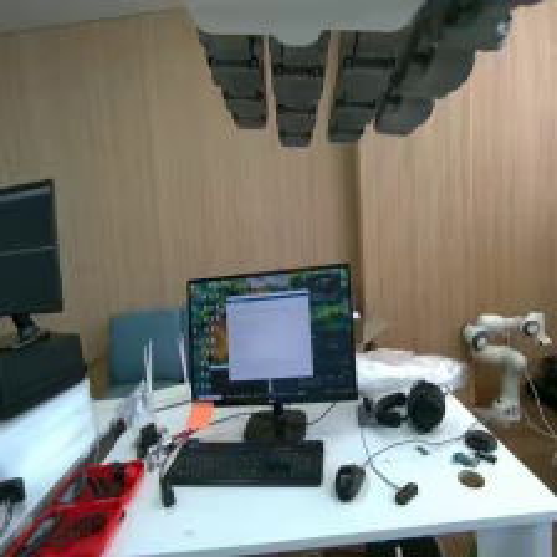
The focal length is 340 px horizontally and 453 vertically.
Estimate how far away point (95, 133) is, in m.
2.75
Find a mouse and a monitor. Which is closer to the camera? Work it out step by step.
Mouse: at (349, 481), depth ≈ 82.3 cm
Monitor: at (272, 341), depth ≈ 110.0 cm
Depths: 82.3 < 110.0
Closer to the camera: mouse
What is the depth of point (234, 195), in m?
2.74
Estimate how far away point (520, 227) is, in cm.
260.1
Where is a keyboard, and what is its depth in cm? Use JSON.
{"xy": [247, 463], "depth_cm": 96.0}
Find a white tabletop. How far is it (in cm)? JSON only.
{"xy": [279, 510], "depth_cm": 80.7}
